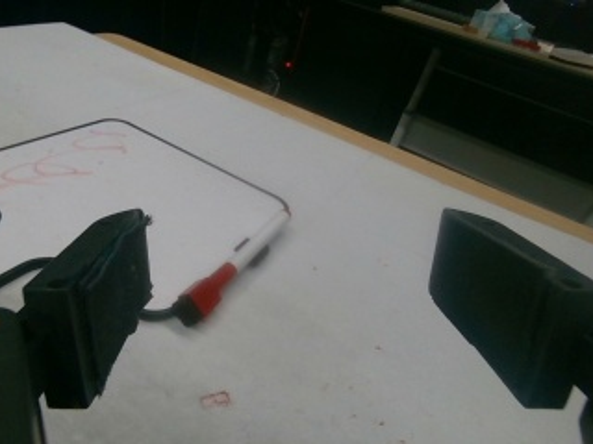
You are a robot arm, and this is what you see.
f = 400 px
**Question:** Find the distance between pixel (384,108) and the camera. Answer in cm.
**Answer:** Approximately 177.6 cm.

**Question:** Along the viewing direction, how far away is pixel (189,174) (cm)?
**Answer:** Approximately 32.5 cm.

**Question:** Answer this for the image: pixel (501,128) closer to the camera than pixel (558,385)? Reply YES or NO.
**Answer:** NO.

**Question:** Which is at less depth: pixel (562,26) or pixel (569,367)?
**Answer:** Pixel (569,367).

